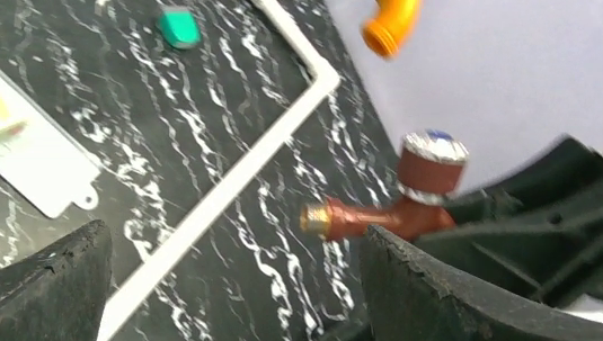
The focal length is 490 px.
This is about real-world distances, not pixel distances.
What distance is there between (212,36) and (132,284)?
0.375m

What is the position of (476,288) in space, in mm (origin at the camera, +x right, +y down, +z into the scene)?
(33, 23, 98)

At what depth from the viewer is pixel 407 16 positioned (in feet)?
0.745

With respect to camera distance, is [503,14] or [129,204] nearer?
[129,204]

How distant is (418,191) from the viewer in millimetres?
298

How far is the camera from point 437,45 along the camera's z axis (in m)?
0.834

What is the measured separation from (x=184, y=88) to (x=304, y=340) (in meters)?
0.349

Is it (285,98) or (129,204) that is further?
(285,98)

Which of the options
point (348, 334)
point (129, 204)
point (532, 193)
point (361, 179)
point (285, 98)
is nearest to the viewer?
point (532, 193)

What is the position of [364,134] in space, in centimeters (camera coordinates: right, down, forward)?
(10.3, -6.1, 84.4)

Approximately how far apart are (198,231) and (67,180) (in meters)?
0.149

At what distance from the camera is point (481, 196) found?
1.079ft

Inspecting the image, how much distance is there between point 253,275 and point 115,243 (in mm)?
174

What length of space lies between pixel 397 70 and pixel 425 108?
85 mm

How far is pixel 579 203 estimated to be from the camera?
0.981ft

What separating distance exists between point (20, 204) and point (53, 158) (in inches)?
2.24

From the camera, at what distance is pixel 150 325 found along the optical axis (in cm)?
47.0

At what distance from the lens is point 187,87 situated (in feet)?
2.015

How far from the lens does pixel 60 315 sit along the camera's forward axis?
0.327 ft

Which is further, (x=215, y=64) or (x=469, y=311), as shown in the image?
(x=215, y=64)

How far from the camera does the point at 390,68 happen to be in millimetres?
895

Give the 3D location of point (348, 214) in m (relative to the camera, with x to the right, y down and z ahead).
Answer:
(0.027, 0.026, 0.297)

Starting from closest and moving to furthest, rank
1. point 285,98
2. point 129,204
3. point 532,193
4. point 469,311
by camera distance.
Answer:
point 469,311 < point 532,193 < point 129,204 < point 285,98
